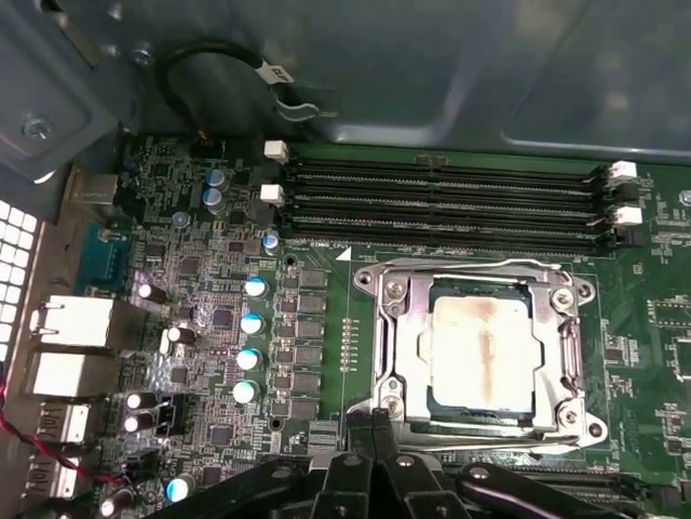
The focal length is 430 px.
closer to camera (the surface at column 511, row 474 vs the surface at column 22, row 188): the surface at column 511, row 474
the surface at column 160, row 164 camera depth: 19.4 centimetres
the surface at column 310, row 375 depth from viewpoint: 16.7 centimetres
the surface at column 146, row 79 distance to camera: 15.5 centimetres
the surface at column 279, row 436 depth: 16.7 centimetres
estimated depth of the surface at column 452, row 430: 16.6 centimetres
